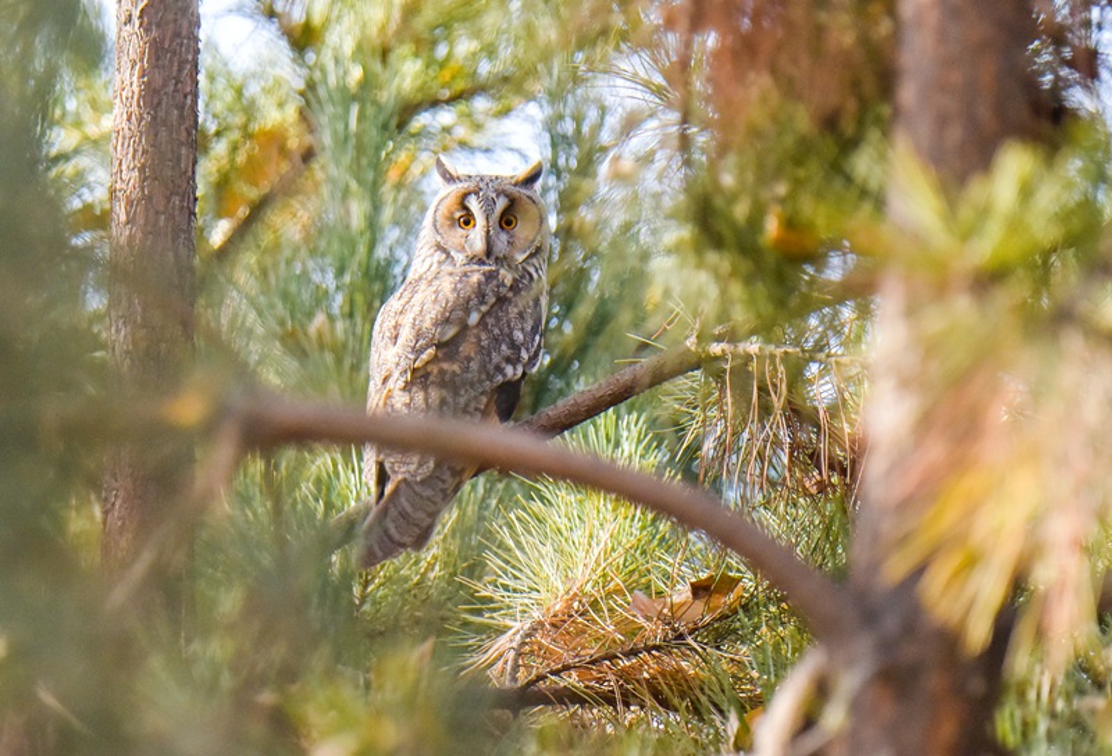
Measured from the camera, the owl near (453, 341) is 1.5 m away.
